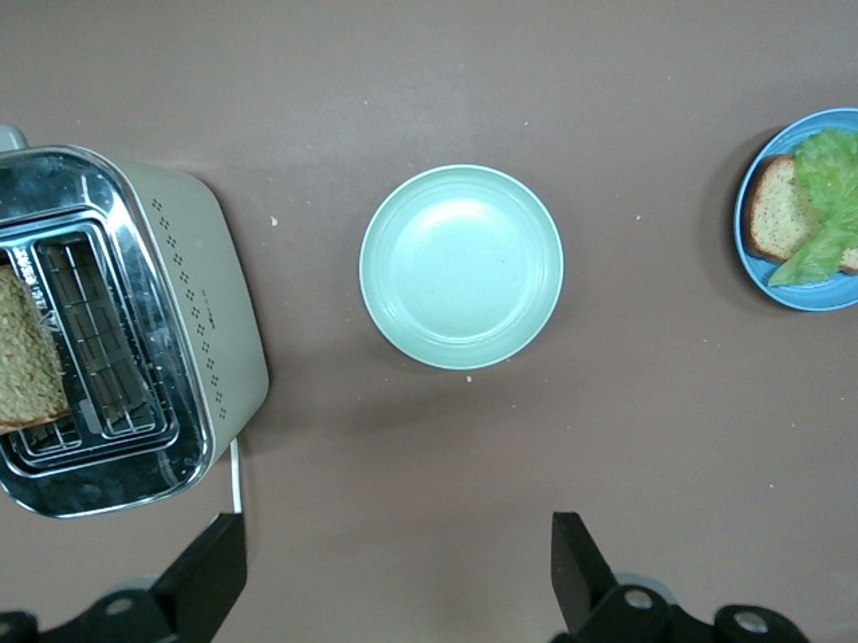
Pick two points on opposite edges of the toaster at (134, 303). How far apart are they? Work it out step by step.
Physical span ~ 24.2 cm
Edge pixels: (134, 162), (134, 505)
Span in pixels = 505 - 162 = 343 px
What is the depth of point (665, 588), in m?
0.608
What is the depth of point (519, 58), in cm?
49.3
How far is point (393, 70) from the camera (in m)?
0.489
